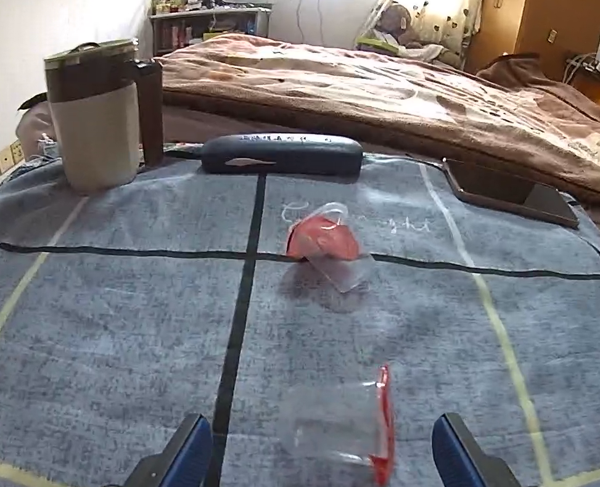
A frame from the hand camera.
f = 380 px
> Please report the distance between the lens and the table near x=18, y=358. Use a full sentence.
Relative to the camera, the table near x=18, y=358 sits at a depth of 161 mm.
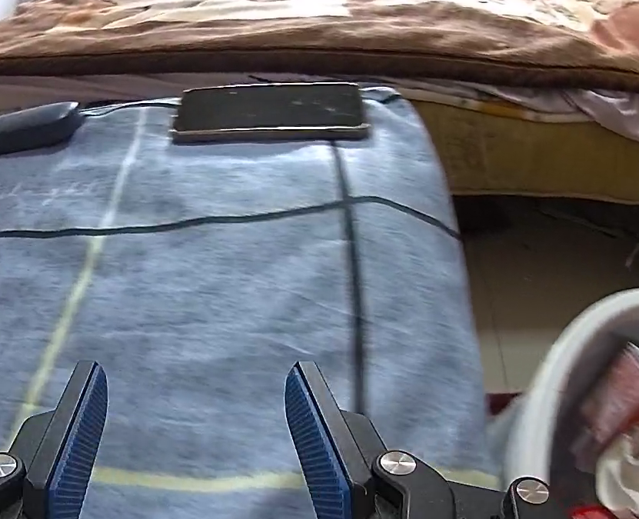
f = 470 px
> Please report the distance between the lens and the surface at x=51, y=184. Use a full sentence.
Relative to the camera, the surface at x=51, y=184 sits at a depth of 315 mm.
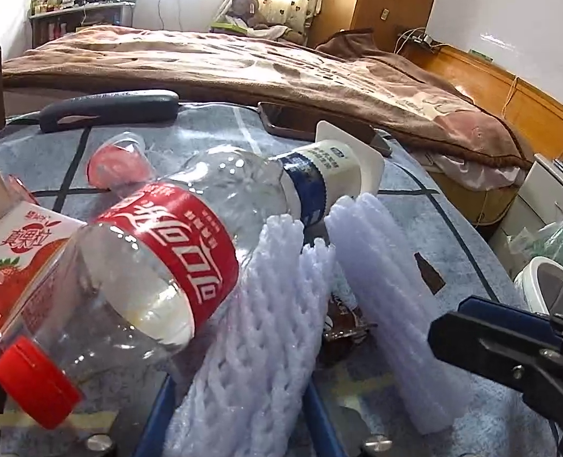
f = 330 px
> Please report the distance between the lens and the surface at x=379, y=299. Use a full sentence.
Relative to the camera, the surface at x=379, y=299 sits at a depth of 139 mm.
